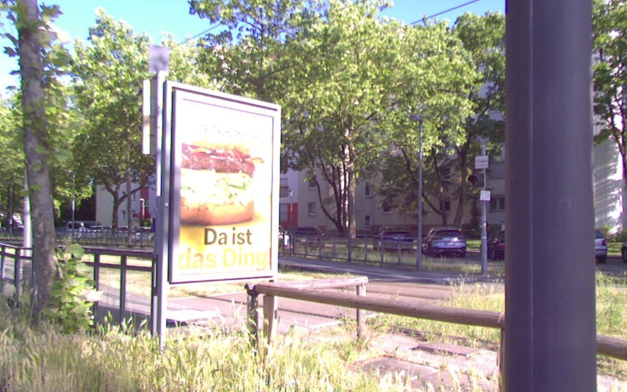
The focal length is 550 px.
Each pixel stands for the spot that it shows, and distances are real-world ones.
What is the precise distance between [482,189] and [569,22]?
46254 millimetres

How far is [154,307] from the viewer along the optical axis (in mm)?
9072

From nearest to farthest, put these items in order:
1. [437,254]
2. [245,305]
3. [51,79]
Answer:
[51,79]
[245,305]
[437,254]

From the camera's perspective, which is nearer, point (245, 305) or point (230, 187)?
point (230, 187)

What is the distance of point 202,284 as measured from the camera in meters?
5.66

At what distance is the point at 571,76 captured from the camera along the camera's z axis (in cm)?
188

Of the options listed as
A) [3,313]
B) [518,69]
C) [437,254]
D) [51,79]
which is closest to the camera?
[518,69]

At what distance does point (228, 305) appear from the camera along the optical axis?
9.68 m

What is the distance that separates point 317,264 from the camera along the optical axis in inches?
710

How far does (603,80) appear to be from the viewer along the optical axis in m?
1.92

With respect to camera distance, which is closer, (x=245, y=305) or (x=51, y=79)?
(x=51, y=79)

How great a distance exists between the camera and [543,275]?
545 inches

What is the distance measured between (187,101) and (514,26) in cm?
412

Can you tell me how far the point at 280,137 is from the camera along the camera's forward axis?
6403 millimetres

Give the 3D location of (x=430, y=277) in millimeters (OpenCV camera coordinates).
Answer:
(3228, 2187, 14881)

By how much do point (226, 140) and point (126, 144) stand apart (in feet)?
91.1

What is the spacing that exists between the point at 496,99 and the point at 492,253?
1294cm

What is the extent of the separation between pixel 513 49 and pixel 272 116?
4477mm

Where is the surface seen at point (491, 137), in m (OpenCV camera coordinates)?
(12.83, -4.07, 38.77)

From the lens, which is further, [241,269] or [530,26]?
[241,269]

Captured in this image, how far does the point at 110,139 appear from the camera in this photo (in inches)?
1400

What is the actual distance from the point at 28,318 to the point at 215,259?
332 centimetres

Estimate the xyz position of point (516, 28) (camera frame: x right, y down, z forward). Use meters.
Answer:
(0.78, -0.62, 2.06)
